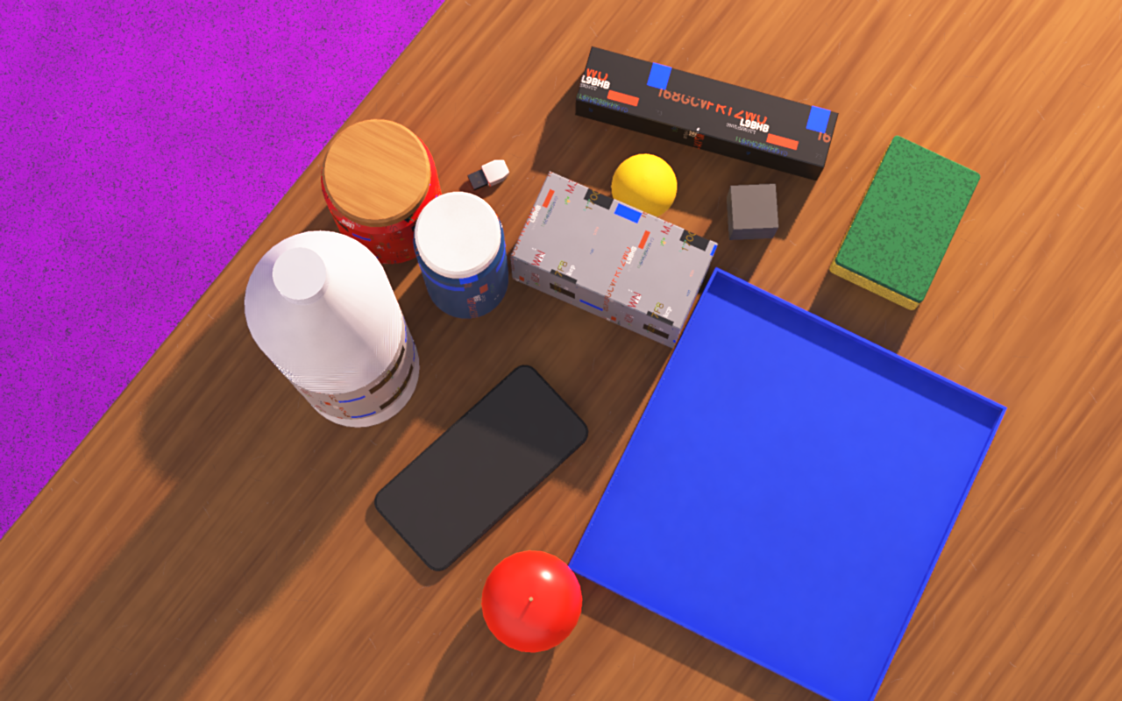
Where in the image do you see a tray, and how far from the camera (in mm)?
(788, 490), 1285 mm

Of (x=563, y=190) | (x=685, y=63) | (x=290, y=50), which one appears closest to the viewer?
(x=563, y=190)

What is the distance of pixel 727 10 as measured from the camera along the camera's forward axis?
135.3 centimetres

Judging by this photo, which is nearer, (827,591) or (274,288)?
(274,288)

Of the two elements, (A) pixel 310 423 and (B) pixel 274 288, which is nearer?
(B) pixel 274 288

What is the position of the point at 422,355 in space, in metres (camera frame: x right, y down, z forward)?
(-0.102, 0.004, 1.305)

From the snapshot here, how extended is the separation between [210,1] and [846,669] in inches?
46.51

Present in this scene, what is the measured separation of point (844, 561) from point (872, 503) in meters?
0.047

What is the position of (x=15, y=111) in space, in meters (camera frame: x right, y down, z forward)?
(-0.622, -0.272, 2.034)

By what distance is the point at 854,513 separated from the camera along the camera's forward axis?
1.282 meters

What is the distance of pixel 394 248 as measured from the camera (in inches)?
49.84

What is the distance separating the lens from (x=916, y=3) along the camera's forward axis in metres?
1.355

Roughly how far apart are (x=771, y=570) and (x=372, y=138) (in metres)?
0.415

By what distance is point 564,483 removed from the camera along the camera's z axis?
4.227ft

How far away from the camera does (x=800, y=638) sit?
1.266m

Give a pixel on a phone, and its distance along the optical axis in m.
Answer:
[481, 467], 1.282 m

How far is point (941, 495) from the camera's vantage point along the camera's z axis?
4.216 ft

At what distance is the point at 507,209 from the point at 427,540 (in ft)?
0.825

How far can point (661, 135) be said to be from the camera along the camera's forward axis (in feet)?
4.352
